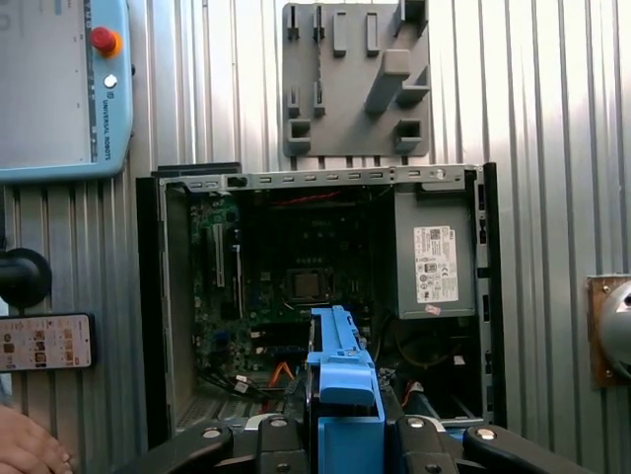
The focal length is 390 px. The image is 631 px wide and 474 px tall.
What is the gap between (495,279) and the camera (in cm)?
38.7

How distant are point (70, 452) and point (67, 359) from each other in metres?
0.14

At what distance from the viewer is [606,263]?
560mm

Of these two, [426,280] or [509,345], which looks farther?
[509,345]

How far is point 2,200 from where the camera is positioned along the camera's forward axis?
1.796 feet

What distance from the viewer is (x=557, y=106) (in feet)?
1.84

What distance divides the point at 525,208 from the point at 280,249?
0.36m

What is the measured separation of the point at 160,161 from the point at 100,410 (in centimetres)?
36.3

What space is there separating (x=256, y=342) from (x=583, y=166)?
1.737 feet

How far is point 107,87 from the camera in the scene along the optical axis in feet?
1.67

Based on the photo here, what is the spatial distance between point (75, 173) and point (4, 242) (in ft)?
0.52

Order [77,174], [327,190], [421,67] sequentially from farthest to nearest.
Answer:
1. [421,67]
2. [77,174]
3. [327,190]

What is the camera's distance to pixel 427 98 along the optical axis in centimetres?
55.3

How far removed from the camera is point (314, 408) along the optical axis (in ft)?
0.41

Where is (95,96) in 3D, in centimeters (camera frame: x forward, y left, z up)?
(51.2, 29.2, 19.2)

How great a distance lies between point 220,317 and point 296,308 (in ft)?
0.34

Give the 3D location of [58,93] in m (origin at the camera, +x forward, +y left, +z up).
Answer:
(0.519, 0.346, 0.199)

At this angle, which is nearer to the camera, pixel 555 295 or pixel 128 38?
pixel 128 38

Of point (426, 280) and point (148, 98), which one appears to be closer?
point (426, 280)

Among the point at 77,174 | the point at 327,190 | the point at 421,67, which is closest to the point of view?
the point at 327,190

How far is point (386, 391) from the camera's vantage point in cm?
13.9

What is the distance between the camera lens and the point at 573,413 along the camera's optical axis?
0.56m

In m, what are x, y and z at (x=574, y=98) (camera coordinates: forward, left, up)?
(0.561, -0.377, 0.208)
